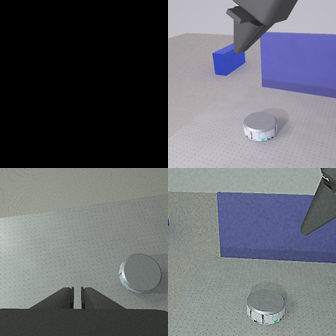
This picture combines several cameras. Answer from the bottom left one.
Compared with the fingertips, the can sits off to the side by 133 millimeters right.
Only counting the approach direction, the can is forward of the fingertip plane by 215 millimeters.
